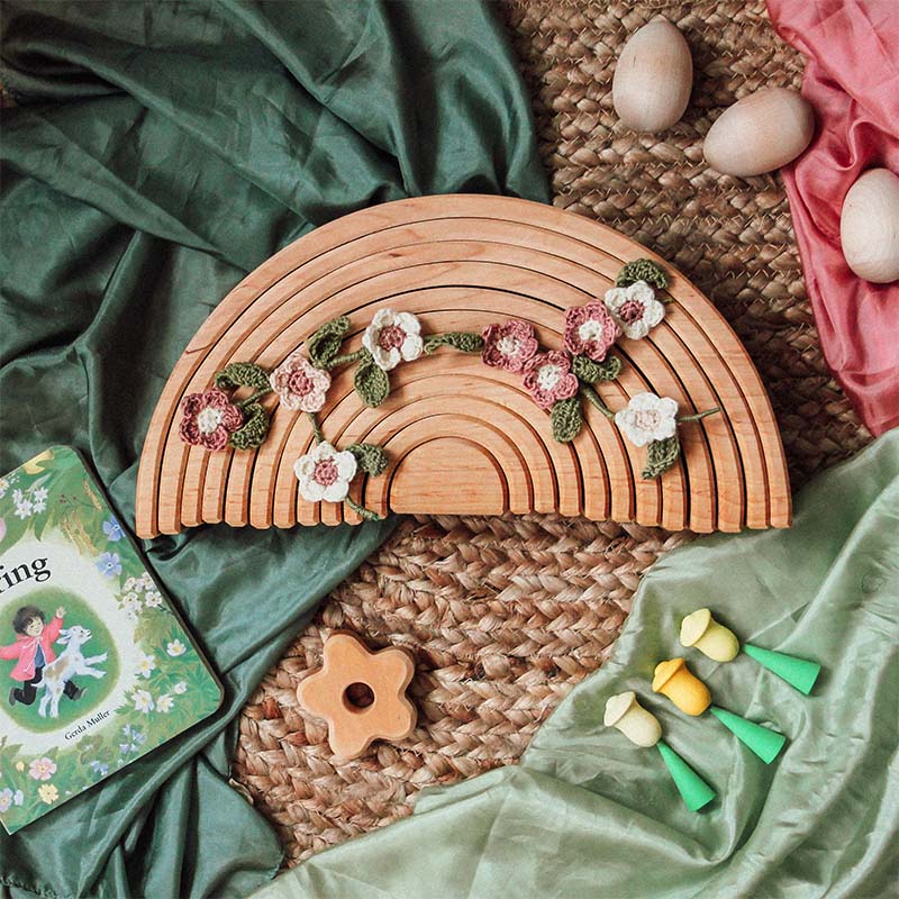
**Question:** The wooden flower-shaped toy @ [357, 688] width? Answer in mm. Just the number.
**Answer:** 66

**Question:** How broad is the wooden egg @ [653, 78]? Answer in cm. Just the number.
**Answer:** 4.5

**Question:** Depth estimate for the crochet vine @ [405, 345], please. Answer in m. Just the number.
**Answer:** 0.866

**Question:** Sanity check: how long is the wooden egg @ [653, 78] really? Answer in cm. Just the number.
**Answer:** 6.4

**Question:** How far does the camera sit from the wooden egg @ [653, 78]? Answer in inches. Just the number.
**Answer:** 35.1

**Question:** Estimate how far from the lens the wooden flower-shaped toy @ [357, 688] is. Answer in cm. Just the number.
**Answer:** 94.3

